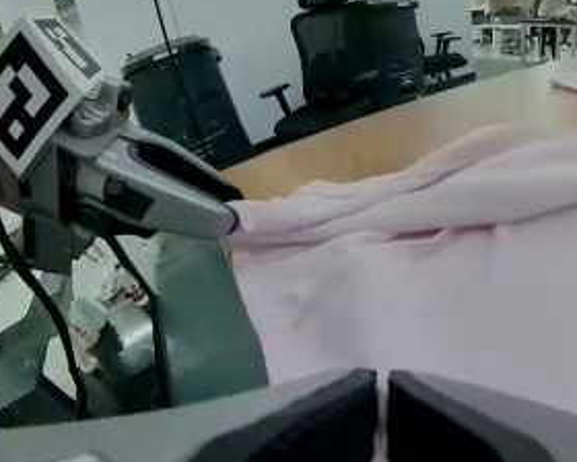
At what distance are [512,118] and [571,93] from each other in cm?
18.5

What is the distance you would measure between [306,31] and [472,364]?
2.068m

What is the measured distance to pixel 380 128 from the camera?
40.4 cm

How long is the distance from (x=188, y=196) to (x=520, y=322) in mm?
213

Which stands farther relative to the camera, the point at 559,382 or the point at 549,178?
the point at 549,178

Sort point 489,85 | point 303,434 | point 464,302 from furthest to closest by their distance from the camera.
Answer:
point 489,85
point 464,302
point 303,434

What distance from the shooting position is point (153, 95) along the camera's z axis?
5.265 feet

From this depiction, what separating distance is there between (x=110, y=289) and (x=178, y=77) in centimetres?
111.6

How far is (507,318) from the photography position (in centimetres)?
12.6

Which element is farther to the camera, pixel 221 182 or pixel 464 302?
pixel 221 182

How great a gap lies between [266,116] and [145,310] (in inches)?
64.07

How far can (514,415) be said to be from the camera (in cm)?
5.8

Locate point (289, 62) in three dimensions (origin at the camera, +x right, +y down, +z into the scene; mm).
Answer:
(-45, -1305, 2288)

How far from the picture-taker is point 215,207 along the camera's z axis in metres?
0.224

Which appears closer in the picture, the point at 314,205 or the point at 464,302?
the point at 464,302

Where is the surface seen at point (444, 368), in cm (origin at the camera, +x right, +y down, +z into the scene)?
(6.8, 6.5, 12.3)

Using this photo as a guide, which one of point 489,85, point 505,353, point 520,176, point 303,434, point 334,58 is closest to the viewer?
point 303,434

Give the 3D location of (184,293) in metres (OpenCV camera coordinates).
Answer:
(-0.518, 0.305, 1.565)

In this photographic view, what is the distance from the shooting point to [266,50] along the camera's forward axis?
2.205m

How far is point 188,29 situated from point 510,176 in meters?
2.365

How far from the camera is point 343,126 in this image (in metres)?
0.454

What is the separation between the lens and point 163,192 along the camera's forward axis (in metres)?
0.208

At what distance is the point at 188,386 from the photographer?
1113mm
